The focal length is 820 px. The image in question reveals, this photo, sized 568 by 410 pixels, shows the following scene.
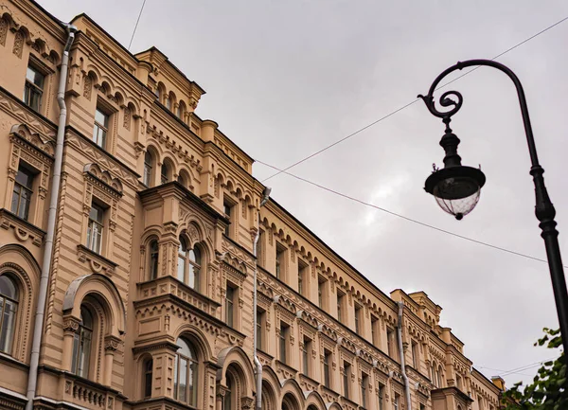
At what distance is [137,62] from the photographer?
96.7ft

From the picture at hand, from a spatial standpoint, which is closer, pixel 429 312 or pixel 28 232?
pixel 28 232

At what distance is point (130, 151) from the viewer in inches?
1077

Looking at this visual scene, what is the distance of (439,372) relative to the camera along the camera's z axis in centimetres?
5084

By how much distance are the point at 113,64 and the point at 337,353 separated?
59.0ft

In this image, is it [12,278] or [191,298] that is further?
[191,298]

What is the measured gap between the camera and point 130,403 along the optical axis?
78.9 ft

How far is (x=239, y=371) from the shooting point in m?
29.7

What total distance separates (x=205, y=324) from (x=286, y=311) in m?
8.25

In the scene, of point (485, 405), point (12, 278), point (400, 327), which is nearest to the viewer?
point (12, 278)

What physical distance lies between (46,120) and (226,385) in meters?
11.4

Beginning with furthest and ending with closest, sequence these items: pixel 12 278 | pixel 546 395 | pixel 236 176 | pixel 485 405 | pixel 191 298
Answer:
1. pixel 485 405
2. pixel 236 176
3. pixel 191 298
4. pixel 12 278
5. pixel 546 395

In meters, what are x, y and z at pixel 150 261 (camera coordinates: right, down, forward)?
(-4.35, 1.85, 26.66)

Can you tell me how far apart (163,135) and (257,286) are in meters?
7.50

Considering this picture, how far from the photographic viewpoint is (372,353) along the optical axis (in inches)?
1646

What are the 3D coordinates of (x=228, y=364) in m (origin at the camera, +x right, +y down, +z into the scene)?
(-1.93, 5.56, 28.66)

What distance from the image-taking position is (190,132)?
30875mm

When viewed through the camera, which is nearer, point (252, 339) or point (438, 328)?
point (252, 339)

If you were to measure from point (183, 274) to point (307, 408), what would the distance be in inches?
404

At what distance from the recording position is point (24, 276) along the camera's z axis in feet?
71.7

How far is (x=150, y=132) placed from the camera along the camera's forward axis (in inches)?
1137

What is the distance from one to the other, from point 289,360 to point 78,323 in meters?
13.6

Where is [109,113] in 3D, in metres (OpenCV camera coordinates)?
(-5.81, -3.05, 27.27)
